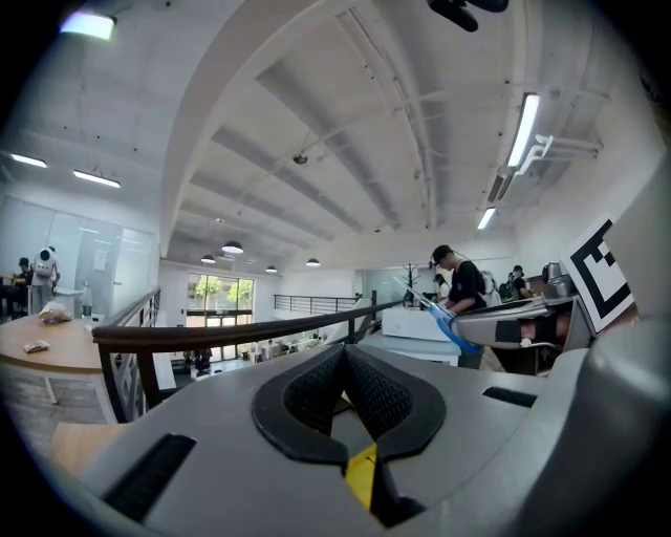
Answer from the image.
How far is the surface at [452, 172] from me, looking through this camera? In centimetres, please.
It's about 240.3 centimetres away.
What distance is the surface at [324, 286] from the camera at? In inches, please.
Its depth is about 251.7 inches.
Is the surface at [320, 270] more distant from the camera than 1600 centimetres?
No.
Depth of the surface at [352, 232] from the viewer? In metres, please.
It's roughly 6.004 metres from the lens.
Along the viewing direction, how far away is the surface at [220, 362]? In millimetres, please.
Roughly 4617 millimetres.
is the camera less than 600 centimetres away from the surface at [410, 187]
Yes.
